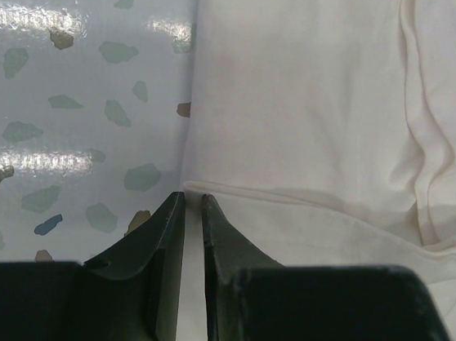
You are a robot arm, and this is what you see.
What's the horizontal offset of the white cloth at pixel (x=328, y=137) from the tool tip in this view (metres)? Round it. Right: 0.07 metres
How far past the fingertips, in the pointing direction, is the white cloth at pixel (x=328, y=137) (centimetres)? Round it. Around 4 centimetres
